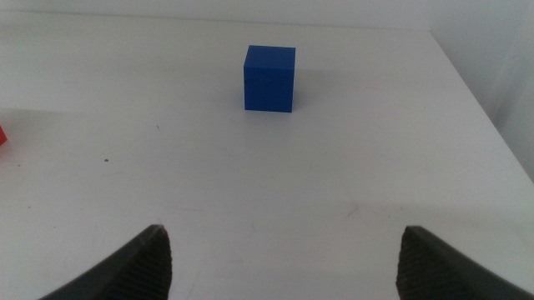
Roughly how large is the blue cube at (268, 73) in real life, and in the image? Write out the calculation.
Physical size: about 7.1 cm
Opposite edges: (266, 110), (270, 47)
Size in pixels = sqrt((270 - 266)^2 + (110 - 47)^2) = 63 px
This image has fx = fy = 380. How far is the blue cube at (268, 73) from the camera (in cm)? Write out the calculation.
Distance = focal length * physical size / size in pixels = 380 * 7.1 / 63 = 42.8 cm
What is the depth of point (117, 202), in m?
0.305
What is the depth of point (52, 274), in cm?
25.1
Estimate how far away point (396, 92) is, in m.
0.461
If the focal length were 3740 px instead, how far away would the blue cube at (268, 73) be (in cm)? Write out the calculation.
Distance = focal length * physical size / size in pixels = 3740 * 7.1 / 63 = 421.5 cm
